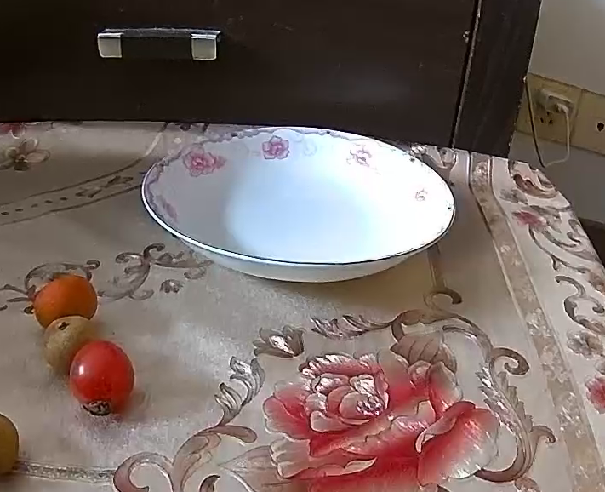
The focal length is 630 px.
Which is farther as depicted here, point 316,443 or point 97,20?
point 97,20

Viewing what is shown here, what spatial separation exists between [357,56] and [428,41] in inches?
2.17

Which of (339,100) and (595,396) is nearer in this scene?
(595,396)

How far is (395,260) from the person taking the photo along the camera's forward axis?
317mm

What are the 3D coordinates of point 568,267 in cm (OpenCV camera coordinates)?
(17.7, 0.6, 39.5)

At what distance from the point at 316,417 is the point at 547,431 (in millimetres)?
108

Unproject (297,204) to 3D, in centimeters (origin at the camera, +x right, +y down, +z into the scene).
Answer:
(-0.3, -2.7, 41.7)

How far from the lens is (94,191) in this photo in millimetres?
430

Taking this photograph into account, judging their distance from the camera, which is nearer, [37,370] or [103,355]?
[103,355]

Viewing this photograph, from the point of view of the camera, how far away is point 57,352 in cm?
26.4

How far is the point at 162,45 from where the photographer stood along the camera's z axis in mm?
455

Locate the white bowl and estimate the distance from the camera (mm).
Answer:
(186,206), 388 mm

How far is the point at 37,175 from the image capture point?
0.449 m

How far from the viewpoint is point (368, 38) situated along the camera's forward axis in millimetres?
462

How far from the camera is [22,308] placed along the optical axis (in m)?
0.315

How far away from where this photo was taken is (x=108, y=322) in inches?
12.25

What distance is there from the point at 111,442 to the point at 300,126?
28.6cm

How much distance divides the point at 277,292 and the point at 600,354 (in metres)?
0.182
